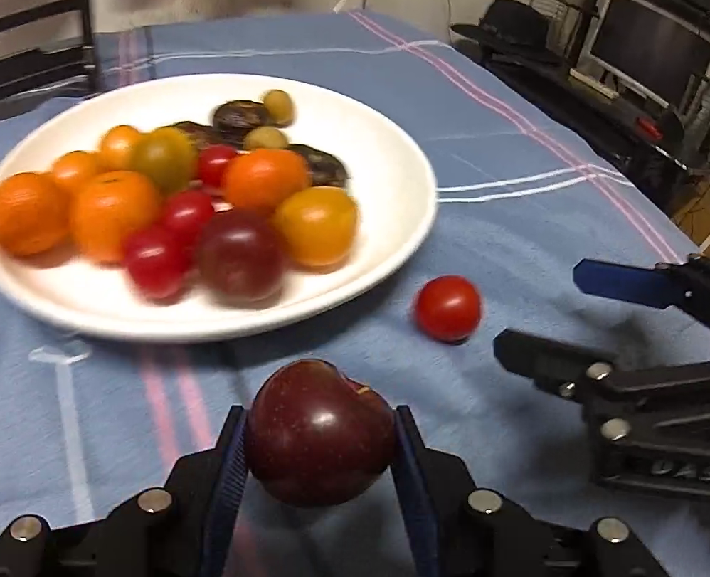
[request] what's the gap in depth from the surface at (x=311, y=335) to the surface at (x=619, y=252)
a) 8.4 centimetres b) 4.4 centimetres c) 15.9 centimetres d) 30.0 centimetres
[reply] a) 8.4 centimetres
[request] what's the gap in depth from the surface at (x=99, y=430) to the surface at (x=555, y=433)
a) 3.3 centimetres b) 1.9 centimetres
[reply] a) 3.3 centimetres
[request] what's the gap in depth from the surface at (x=191, y=531) to the surface at (x=647, y=380)
a) 7.6 centimetres b) 2.2 centimetres c) 4.1 centimetres
[reply] c) 4.1 centimetres
[request] From where this photo was taken, how far away is the surface at (x=644, y=219)?
a) 16.0 centimetres b) 30.2 centimetres
[reply] b) 30.2 centimetres
